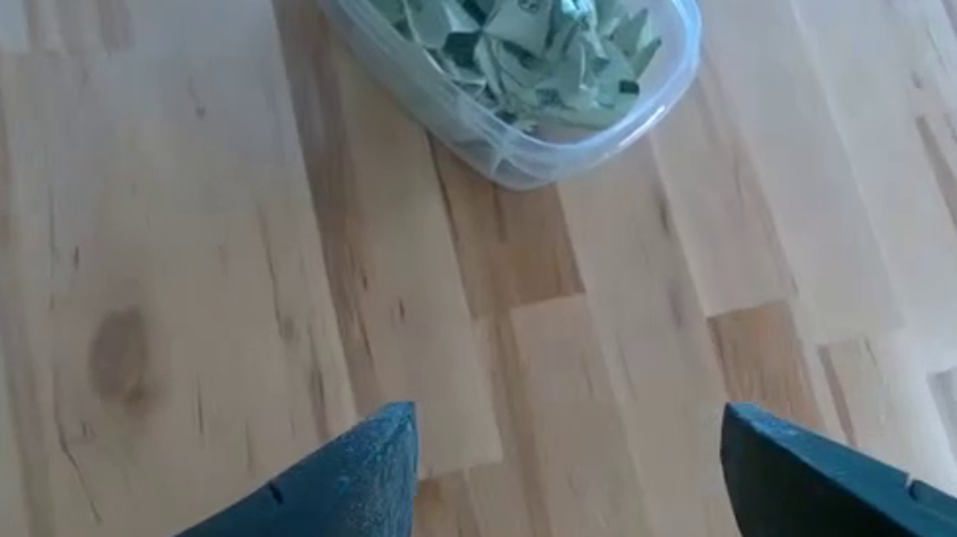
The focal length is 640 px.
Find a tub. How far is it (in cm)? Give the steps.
Position in the image: (528, 61)
Edge pixels: (375, 75), (693, 75)
Span in pixels = 693 - 375 = 318 px
True span ≈ 10.8 cm
Depth = focal length × true span / span in pixels = 640 × 10.8 / 318 = 21.7 cm
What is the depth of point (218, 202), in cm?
21.1
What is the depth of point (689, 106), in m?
0.262
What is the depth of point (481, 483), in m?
0.210
